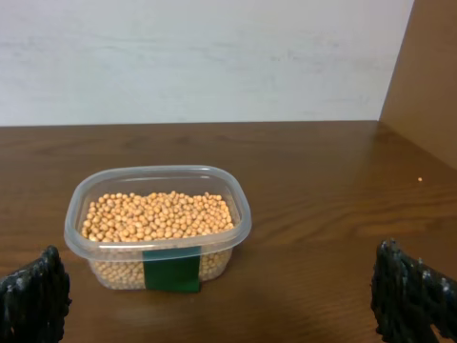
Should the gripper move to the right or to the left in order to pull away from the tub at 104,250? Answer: right
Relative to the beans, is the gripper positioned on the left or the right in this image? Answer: right
